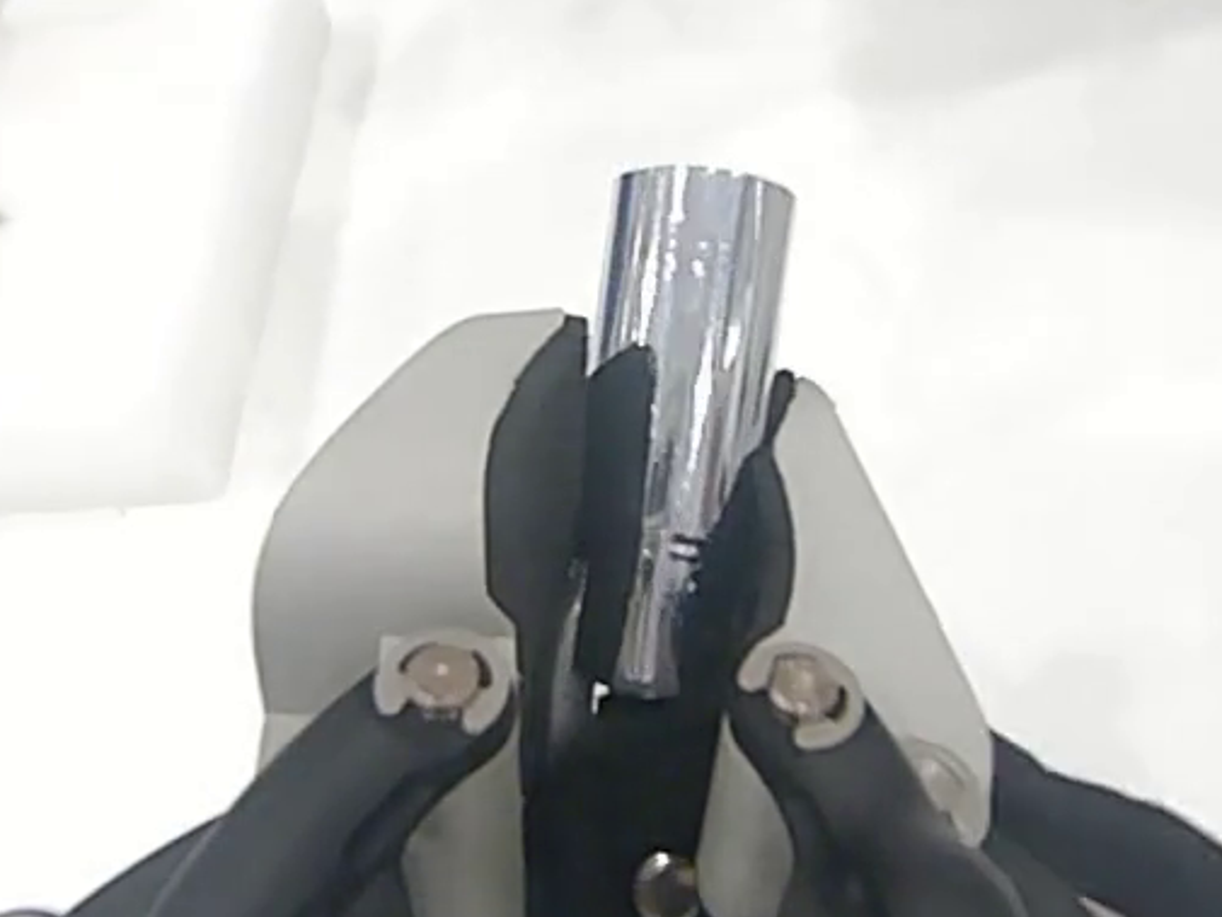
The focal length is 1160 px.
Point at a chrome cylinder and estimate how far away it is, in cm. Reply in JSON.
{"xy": [681, 402], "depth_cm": 11.0}
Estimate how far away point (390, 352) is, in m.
0.37
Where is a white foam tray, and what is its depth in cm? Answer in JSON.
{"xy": [37, 284], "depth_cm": 38.3}
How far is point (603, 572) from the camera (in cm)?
10.9
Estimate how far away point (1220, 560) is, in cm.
28.5
